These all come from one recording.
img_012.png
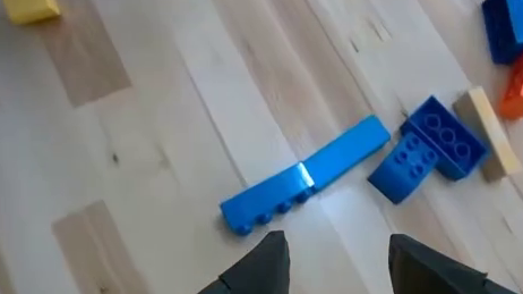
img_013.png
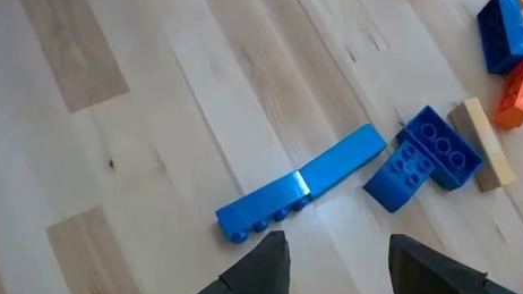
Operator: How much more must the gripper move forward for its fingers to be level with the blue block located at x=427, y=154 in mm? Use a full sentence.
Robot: Along where the gripper points, the separation between its tips and the blue block located at x=427, y=154 is 183mm.
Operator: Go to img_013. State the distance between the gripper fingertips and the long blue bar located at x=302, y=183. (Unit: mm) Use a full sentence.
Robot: The distance from the fingertips to the long blue bar located at x=302, y=183 is 164mm.
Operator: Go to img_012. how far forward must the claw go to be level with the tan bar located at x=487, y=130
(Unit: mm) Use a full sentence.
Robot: Ignoring sideways offset, the tan bar located at x=487, y=130 is ahead of the fingertips along the gripper's pointing direction by 194mm.
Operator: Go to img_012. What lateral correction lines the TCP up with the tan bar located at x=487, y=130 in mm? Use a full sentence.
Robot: Compared with the fingertips, the tan bar located at x=487, y=130 sits off to the side by 133mm to the right.
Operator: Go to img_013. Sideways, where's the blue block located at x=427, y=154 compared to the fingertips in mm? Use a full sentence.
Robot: Measured sideways from the fingers, the position of the blue block located at x=427, y=154 is 83mm to the right.
